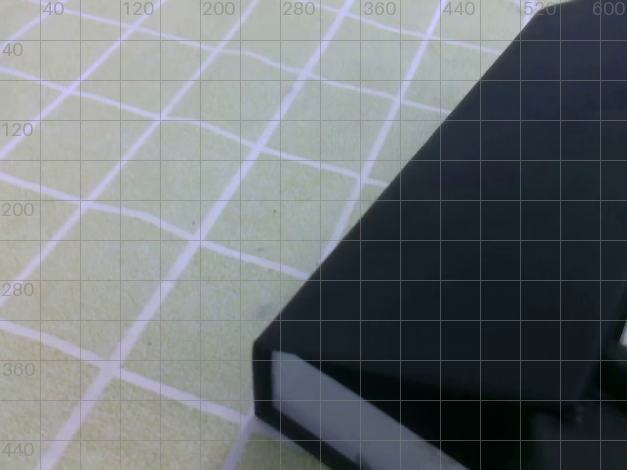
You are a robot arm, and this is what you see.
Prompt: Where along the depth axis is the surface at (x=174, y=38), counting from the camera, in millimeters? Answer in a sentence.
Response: The camera sees the surface at (x=174, y=38) at a depth of 251 mm.

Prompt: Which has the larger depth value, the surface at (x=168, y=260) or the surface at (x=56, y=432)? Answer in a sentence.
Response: Comparing how far the surface at (x=168, y=260) and the surface at (x=56, y=432) are from the camera, the farther is the surface at (x=168, y=260).

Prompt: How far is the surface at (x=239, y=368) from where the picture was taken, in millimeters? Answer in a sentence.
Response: From where the picture was taken, the surface at (x=239, y=368) is about 158 mm away.

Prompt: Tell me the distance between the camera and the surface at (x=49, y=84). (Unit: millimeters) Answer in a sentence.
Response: Measured from the camera, the surface at (x=49, y=84) is 229 mm away.

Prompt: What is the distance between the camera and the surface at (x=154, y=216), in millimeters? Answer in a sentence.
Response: Measured from the camera, the surface at (x=154, y=216) is 190 mm away.

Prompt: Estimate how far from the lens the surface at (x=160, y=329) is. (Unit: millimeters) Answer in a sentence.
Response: Along the camera's viewing axis, the surface at (x=160, y=329) is 164 mm out.

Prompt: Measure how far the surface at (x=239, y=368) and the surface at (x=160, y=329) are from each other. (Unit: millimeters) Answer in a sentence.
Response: In the real scene, the surface at (x=239, y=368) and the surface at (x=160, y=329) are separated by 25 mm, point to point.

